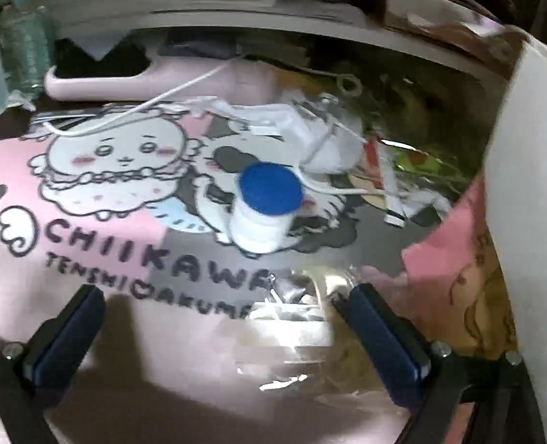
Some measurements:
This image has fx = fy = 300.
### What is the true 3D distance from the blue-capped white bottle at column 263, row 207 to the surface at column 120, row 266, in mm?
Approximately 72 millimetres

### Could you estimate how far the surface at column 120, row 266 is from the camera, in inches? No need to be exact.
Approximately 5 inches

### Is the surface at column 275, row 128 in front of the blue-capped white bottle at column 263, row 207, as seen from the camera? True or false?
False

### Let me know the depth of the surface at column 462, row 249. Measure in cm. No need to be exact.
Approximately 12 centimetres

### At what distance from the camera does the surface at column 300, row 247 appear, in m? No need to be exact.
Approximately 0.16 metres

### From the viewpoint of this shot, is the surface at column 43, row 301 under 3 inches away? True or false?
False

